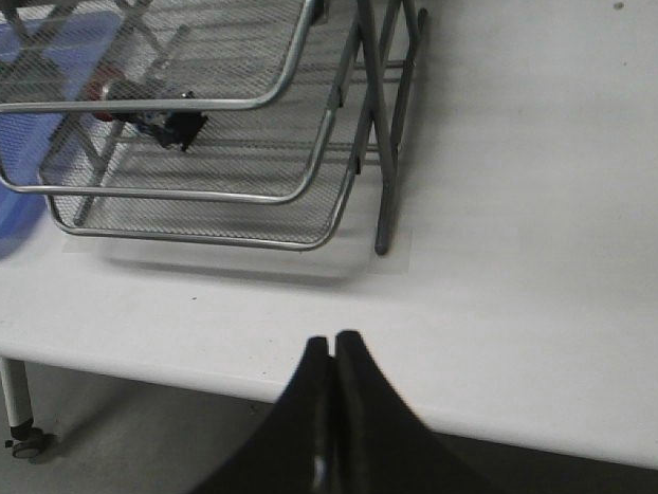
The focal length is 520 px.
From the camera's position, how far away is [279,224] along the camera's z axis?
0.427 meters

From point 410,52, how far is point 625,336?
0.300 meters

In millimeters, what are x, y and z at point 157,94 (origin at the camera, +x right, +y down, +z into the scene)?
(-97, -86, 294)

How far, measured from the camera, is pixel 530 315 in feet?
1.126

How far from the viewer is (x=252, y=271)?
0.412 m

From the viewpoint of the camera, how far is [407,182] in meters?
0.424

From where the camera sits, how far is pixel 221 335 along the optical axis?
1.273ft

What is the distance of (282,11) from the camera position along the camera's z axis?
29.9 cm

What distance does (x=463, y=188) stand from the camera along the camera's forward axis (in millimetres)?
408

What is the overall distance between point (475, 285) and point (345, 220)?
115 millimetres

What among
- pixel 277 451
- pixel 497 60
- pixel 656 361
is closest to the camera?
pixel 277 451

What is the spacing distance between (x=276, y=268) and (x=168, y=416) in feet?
3.122

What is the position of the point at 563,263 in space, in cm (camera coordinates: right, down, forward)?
(15.9, 1.1, 35.7)

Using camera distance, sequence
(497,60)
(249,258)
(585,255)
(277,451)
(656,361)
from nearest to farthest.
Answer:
1. (277,451)
2. (656,361)
3. (585,255)
4. (249,258)
5. (497,60)

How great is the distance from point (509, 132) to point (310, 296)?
0.212 meters

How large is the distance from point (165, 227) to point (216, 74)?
0.193 m

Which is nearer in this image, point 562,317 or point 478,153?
point 562,317

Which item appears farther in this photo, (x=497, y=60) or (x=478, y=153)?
(x=497, y=60)

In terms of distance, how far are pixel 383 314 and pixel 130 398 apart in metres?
1.081

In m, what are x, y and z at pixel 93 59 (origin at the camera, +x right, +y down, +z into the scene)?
(-0.153, -0.122, 0.338)

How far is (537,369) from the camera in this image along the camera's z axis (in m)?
0.325

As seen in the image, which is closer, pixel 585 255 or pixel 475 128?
pixel 585 255

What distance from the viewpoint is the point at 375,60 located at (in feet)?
1.097
